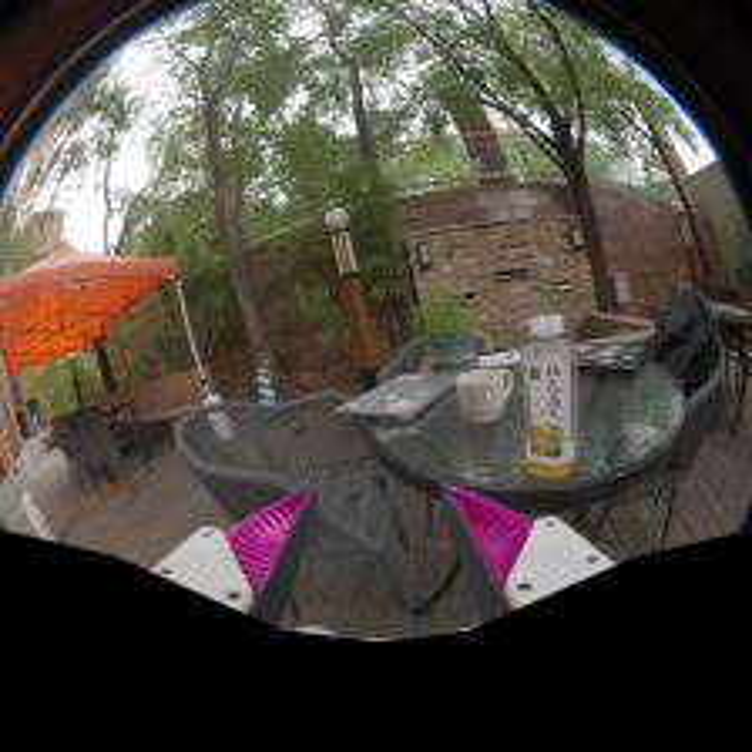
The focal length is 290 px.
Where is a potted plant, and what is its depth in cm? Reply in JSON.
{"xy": [441, 317], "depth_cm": 85.8}
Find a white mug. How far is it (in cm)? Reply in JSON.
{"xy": [481, 394], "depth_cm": 48.3}
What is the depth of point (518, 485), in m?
0.312
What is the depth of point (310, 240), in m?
3.103
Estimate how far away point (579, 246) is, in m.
2.783
